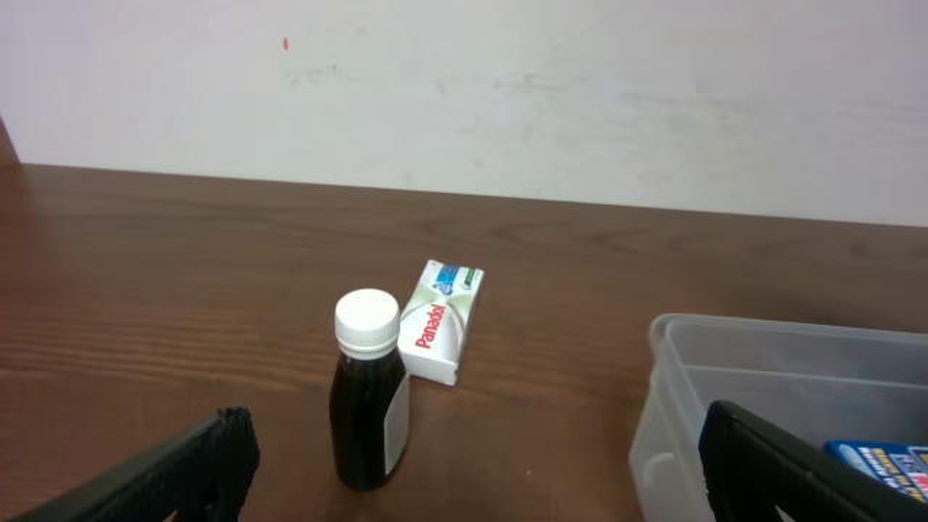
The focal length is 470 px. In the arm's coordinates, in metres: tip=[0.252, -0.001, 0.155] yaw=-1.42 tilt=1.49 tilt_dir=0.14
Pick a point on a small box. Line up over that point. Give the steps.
Small box: at (437, 318)
Spot straight below the gripper: below the picture
Offset right in the picture ≈ -0.009 m
Offset up in the picture ≈ 0.214 m
Picture right, in the arm's axes = (cos(yaw), sin(yaw)) = (cos(-1.42), sin(-1.42)) = (0.150, -0.989)
Picture up, in the arm's axes = (-sin(yaw), cos(yaw)) = (0.989, 0.150)
Move = offset right × picture right + offset up × picture up = -0.009 × (0.150, -0.989) + 0.214 × (0.989, 0.150) = (0.210, 0.041) m
Goal = tip + move = (0.252, -0.001) + (0.210, 0.041) = (0.462, 0.040) m
Distance to move = √(0.210² + 0.041²) = 0.214 m
Lined up already (within 0.02 m)? 0.214 ≥ 0.02, so no
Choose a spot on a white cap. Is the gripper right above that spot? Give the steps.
White cap: at (366, 309)
Spot straight below the gripper: below the picture
Offset right in the picture ≈ -0.042 m
Offset up in the picture ≈ 0.112 m
Picture right, in the arm's axes = (cos(yaw), sin(yaw)) = (cos(-1.42), sin(-1.42)) = (0.150, -0.989)
Picture up, in the arm's axes = (-sin(yaw), cos(yaw)) = (0.989, 0.150)
Move = offset right × picture right + offset up × picture up = -0.042 × (0.150, -0.989) + 0.112 × (0.989, 0.150) = (0.104, 0.058) m
Goal = tip + move = (0.252, -0.001) + (0.104, 0.058) = (0.356, 0.057) m
Distance to move = √(0.104² + 0.058²) = 0.119 m
Lined up (within 0.02 m)? 0.119 ≥ 0.02, so no
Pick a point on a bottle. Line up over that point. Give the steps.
Bottle: at (369, 399)
Spot straight below the gripper: below the picture
Offset right in the picture ≈ -0.037 m
Offset up in the picture ≈ 0.095 m
Picture right, in the arm's axes = (cos(yaw), sin(yaw)) = (cos(-1.42), sin(-1.42)) = (0.150, -0.989)
Picture up, in the arm's axes = (-sin(yaw), cos(yaw)) = (0.989, 0.150)
Move = offset right × picture right + offset up × picture up = -0.037 × (0.150, -0.989) + 0.095 × (0.989, 0.150) = (0.088, 0.051) m
Goal = tip + move = (0.252, -0.001) + (0.088, 0.051) = (0.340, 0.050) m
Distance to move = √(0.088² + 0.051²) = 0.102 m
Lined up already (within 0.02 m)? 0.102 ≥ 0.02, so no
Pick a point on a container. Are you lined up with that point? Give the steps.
Container: at (830, 379)
Spot straight below the gripper: below the picture
Offset right in the picture ≈ 0.217 m
Offset up in the picture ≈ 0.130 m
Picture right, in the arm's axes = (cos(yaw), sin(yaw)) = (cos(-1.42), sin(-1.42)) = (0.150, -0.989)
Picture up, in the arm's axes = (-sin(yaw), cos(yaw)) = (0.989, 0.150)
Move = offset right × picture right + offset up × picture up = 0.217 × (0.150, -0.989) + 0.130 × (0.989, 0.150) = (0.161, -0.195) m
Goal = tip + move = (0.252, -0.001) + (0.161, -0.195) = (0.413, -0.196) m
Distance to move = √(0.161² + (-0.195)²) = 0.253 m
Lined up (within 0.02 m)? 0.253 ≥ 0.02, so no
